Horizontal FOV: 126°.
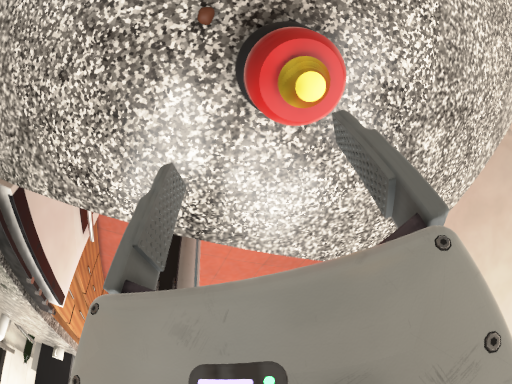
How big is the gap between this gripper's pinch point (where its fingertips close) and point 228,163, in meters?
0.142

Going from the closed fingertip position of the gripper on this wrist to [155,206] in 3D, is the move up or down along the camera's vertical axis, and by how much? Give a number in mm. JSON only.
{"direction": "down", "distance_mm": 33}

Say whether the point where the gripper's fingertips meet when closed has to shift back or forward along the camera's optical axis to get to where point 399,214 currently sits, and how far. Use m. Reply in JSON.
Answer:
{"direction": "back", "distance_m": 0.066}

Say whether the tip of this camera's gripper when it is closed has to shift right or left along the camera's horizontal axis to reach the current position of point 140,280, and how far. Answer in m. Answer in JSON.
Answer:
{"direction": "left", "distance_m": 0.050}

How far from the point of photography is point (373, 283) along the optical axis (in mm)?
39

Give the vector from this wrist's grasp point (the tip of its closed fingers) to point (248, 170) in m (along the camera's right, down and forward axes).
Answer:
(-0.008, -0.001, 0.148)

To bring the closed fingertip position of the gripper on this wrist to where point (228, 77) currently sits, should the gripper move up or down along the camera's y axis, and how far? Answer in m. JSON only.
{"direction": "up", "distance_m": 0.091}

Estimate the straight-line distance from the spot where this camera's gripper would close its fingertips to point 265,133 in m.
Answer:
0.127

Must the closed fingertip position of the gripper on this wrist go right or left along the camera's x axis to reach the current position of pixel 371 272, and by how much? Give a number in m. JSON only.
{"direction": "right", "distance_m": 0.025}

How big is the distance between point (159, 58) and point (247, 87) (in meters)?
0.100

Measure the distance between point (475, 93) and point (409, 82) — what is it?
6.80 inches

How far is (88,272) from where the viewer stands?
1299 millimetres

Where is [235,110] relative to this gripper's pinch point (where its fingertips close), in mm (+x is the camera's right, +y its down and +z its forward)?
(-21, -63, 97)

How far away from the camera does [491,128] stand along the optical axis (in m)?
0.288

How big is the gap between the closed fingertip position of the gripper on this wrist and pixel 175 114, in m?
0.137

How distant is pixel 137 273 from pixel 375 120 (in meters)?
0.302

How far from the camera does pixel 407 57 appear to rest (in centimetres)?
21.2

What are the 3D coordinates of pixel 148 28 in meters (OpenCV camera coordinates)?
(-0.105, -0.159, 0.170)

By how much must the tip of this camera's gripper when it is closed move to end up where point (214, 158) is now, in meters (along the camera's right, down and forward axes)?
(-0.048, -0.015, 0.131)

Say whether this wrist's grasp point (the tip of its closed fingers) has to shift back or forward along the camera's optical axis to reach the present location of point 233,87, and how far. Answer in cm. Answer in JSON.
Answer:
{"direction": "forward", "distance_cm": 8.0}
